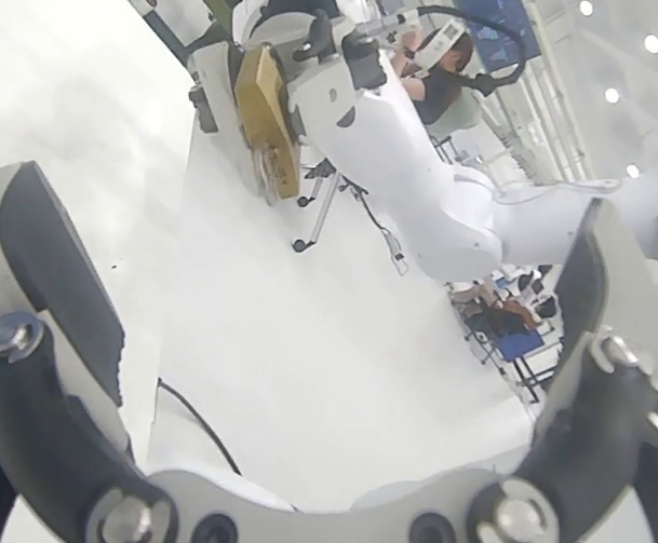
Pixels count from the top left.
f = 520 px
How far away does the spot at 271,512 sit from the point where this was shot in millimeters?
67 mm
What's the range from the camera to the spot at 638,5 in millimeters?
4271 mm
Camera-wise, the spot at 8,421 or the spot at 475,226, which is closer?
The spot at 8,421
